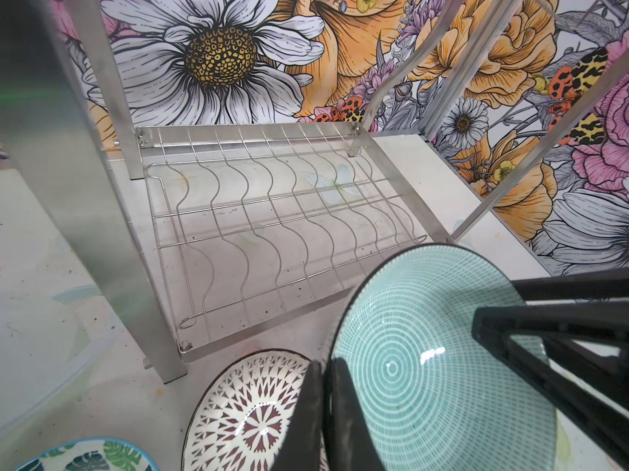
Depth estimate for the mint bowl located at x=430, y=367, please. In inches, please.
5.5 inches
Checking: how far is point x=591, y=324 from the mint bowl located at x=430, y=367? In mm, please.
71 millimetres
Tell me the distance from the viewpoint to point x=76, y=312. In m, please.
0.280 metres
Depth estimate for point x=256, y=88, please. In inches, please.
17.7 inches
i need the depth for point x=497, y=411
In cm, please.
12.6 centimetres
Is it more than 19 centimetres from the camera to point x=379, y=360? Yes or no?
No
